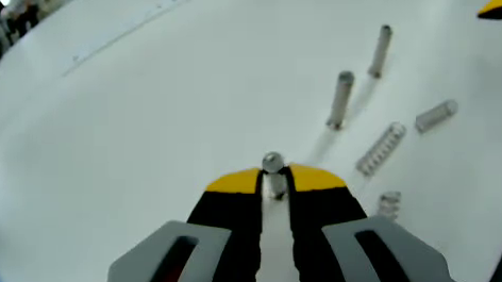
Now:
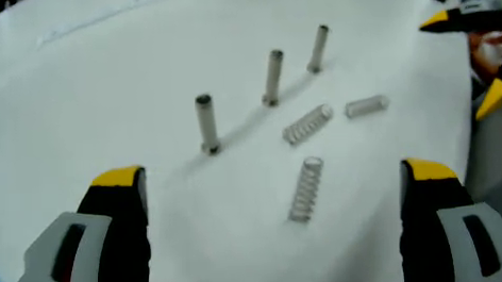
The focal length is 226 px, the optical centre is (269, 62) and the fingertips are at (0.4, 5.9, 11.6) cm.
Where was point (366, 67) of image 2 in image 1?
[425, 63]
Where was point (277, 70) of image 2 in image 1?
[346, 94]
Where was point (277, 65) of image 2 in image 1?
[346, 90]
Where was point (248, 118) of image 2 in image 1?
[314, 150]
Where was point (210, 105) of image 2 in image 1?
[277, 159]
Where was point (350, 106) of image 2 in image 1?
[420, 119]
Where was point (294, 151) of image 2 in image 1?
[368, 182]
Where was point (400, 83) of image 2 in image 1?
[458, 78]
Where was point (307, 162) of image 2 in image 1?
[385, 196]
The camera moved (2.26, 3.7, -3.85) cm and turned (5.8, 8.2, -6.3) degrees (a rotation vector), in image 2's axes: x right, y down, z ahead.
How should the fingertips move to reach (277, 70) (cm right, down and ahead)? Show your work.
Same point in image 1: (346, 94)
Lens distortion: small
Corrected for the turn = (346, 94) rotated by (-5.8, -8.2, 6.3) degrees = (308, 123)
Shift in y = 123 - 70 = 53 px
Pixels from centre = 123 - 62 = 61 px
Depth = (focal length * move down - pixels from centre * move ahead) / shift = (226 * 3.7 - 61 * (-3.85)) / 53 = (836.2 - (-234.85)) / 53 = 1071.05 / 53 = 20.2 cm
Right of the camera = (x - centre x) * depth / focal length = (277 - 269) * 20.2 / 226 = 0.7 cm
Down from the camera = (y - centre y) * depth / focal length = (70 - 62) * 20.2 / 226 = 0.7 cm
From the fingertips = (right, down, depth) - fingertips = (0.7, 0.7, 20.2) - (0.4, 5.9, 11.6) = (0.3, -5.2, 8.6) cm
Between the fingers? no
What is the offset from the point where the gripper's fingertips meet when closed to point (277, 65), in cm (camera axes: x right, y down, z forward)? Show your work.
Same point in image 1: (346, 90)
Lens distortion: small
Corrected for the turn = (346, 90) rotated by (-5.8, -8.2, 6.3) degrees = (308, 119)
Shift in y = 119 - 65 = 54 px
Pixels from centre = 119 - 62 = 57 px
Depth = (focal length * move down - pixels from centre * move ahead) / shift = (226 * 3.7 - 57 * (-3.85)) / 54 = (836.2 - (-219.45)) / 54 = 1055.65 / 54 = 19.5 cm
Right of the camera = (x - centre x) * depth / focal length = (277 - 269) * 19.5 / 226 = 0.7 cm
Down from the camera = (y - centre y) * depth / focal length = (65 - 62) * 19.5 / 226 = 0.3 cm
From the fingertips = (right, down, depth) - fingertips = (0.7, 0.3, 19.5) - (0.4, 5.9, 11.6) = (0.3, -5.6, 7.9) cm
Between the fingers? no
